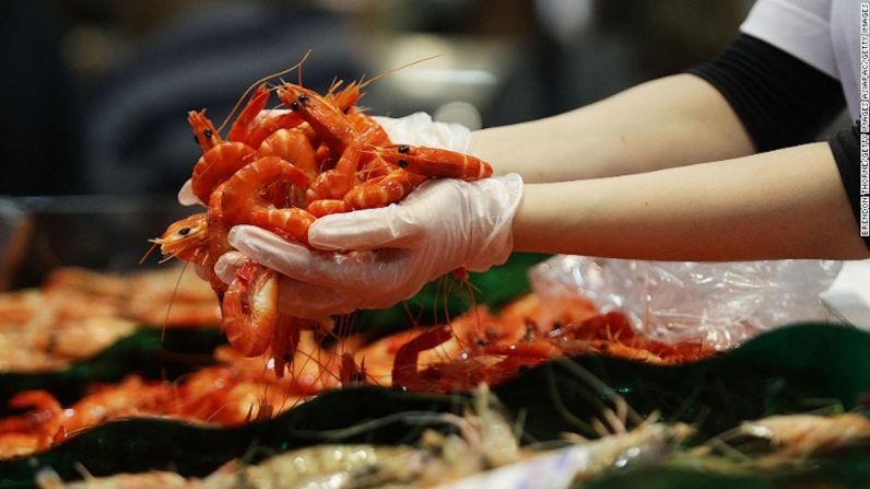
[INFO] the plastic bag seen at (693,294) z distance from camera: 112.5 cm.
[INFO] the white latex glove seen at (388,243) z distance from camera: 92.3 cm.
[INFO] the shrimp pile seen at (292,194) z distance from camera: 97.8 cm.
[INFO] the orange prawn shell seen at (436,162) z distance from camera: 94.4 cm.
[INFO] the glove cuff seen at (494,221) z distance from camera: 95.1 cm.
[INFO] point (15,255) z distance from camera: 156.3 cm.
